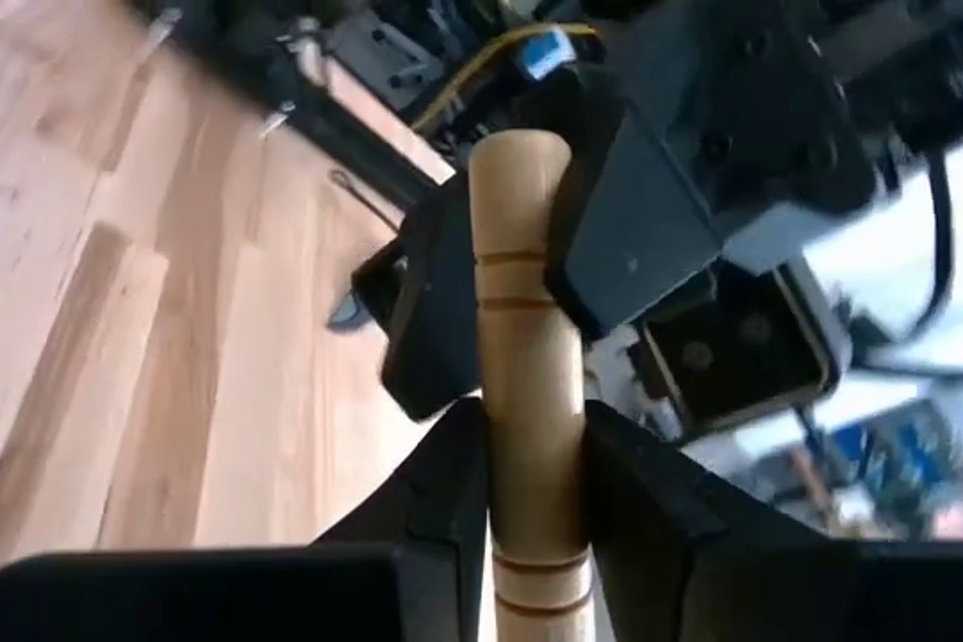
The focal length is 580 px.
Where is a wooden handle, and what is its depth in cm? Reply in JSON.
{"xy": [532, 509], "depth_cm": 9.2}
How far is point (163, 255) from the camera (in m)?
0.359
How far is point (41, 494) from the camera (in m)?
0.246
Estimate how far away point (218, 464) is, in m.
0.320
